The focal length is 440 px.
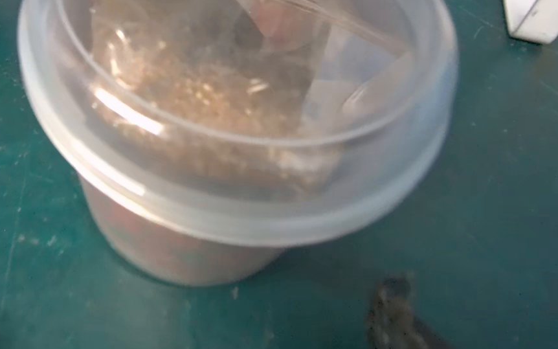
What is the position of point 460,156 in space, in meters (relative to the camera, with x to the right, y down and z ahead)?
(0.055, -0.007, 0.165)

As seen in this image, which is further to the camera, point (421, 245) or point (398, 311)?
point (421, 245)

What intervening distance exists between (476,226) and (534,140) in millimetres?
45

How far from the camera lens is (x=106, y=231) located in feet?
0.378

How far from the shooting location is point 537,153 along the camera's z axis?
0.173 m

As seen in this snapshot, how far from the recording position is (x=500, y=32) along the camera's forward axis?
0.211m

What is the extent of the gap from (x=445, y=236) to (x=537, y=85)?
0.269ft

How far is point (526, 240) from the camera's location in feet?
0.496

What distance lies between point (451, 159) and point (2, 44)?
0.547ft

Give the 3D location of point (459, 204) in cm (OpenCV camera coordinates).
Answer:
(5.0, 0.6, 15.4)

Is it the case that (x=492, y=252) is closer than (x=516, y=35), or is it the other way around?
(x=492, y=252)

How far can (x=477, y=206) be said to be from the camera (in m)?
0.155

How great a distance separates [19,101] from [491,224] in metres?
0.152

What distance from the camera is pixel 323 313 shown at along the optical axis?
0.124 metres

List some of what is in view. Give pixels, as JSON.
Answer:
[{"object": "seed container", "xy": [237, 57]}]

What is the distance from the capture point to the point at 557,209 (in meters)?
0.161

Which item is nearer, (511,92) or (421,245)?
(421,245)

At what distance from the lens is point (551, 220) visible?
15.8cm
